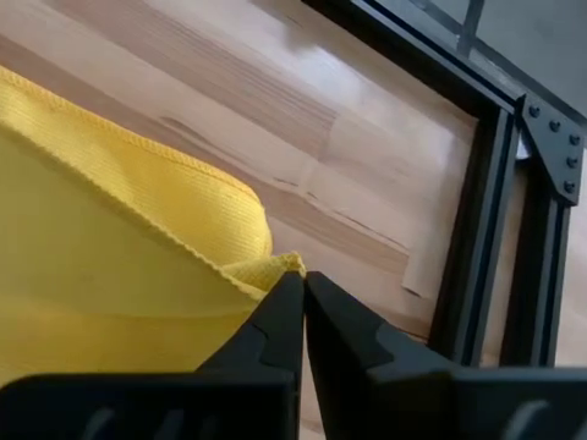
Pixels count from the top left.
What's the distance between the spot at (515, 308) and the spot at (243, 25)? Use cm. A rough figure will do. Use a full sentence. The direct distance between the spot at (515, 308) and the spot at (243, 25) works out to 25 cm.
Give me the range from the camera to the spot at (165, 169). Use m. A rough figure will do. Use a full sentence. The depth of the spot at (165, 169) is 0.19 m.
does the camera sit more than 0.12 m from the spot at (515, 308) yes
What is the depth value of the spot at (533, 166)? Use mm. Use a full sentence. Relative to the camera, the spot at (533, 166) sits at a depth of 291 mm.
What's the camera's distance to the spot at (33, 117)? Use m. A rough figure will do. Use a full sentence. Relative to the camera, the spot at (33, 117) sits at a depth of 0.17 m.
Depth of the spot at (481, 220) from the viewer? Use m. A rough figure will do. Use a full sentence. The camera is separated from the spot at (481, 220) by 0.26 m.
